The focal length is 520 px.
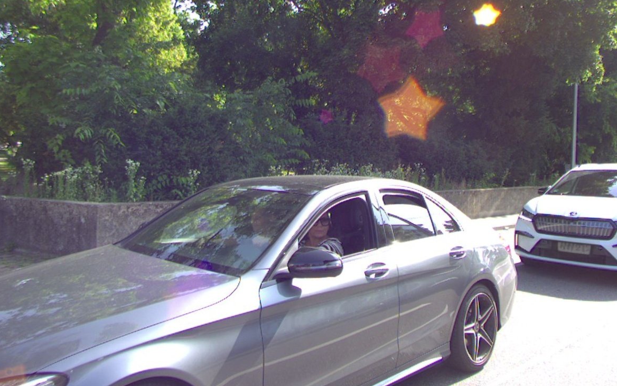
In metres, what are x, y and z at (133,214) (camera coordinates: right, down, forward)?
(-2.51, 0.30, 7.35)

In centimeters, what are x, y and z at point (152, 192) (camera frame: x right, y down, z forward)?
(-266, 0, 868)

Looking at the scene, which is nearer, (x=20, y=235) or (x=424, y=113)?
(x=20, y=235)

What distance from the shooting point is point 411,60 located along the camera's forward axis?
15223mm

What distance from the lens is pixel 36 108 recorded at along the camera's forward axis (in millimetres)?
10713

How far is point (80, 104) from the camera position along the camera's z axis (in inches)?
328

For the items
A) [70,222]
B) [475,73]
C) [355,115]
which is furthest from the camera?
[475,73]

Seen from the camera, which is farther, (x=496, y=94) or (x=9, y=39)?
(x=496, y=94)

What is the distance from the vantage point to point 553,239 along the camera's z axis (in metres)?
7.55

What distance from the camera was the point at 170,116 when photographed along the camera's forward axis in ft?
29.4

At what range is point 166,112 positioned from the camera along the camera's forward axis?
363 inches

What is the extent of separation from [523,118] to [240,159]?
491 inches

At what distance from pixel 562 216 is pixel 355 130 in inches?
253

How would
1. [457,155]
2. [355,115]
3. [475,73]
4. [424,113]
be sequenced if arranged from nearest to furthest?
[355,115] → [457,155] → [475,73] → [424,113]

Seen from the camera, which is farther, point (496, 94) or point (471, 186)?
point (496, 94)

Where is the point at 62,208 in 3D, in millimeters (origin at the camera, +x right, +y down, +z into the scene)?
(-3472, 213, 7128)

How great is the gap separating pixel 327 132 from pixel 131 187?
6.26m

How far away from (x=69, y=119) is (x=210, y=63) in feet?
50.8

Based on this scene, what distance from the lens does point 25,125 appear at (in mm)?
8872

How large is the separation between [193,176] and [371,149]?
5.76m

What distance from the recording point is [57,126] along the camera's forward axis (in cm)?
887

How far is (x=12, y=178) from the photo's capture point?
888 centimetres

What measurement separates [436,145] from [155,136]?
956 cm
